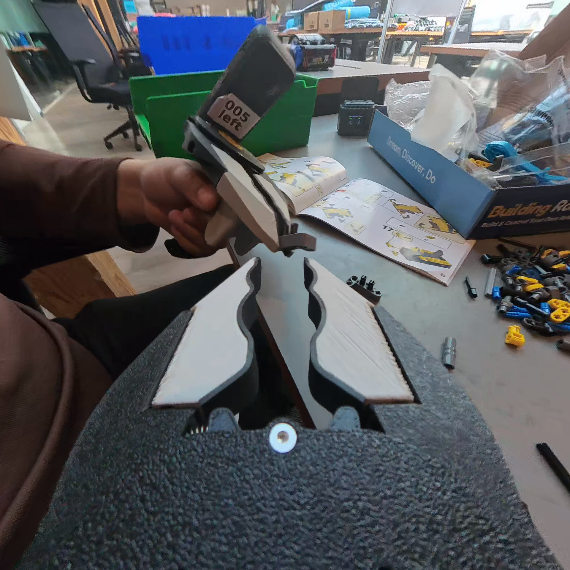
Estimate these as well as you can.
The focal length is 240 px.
> Is it the open instruction booklet at pixel (370, 215) or the green bin at pixel (277, 123) that's farther from the camera? Tell me briefly.
The green bin is farther.
> How far from the camera would you say the blue box at pixel (438, 185) is? Tell me briefly.
Its depth is about 0.293 m.
> what depth is the spot at (151, 181) at
Tell me briefly.
0.231 m or so.
> From the camera, how far is the spot at (172, 109)? Tell me briefly.
Estimated at 0.332 m.
> Tell me how far into the scene the spot at (119, 124) sits, measured from the camera. Tell me briefly.
Roughly 3.058 m from the viewpoint.
> distance from camera to the spot at (528, 3)? Tell me briefly.
Looks like 2.912 m.
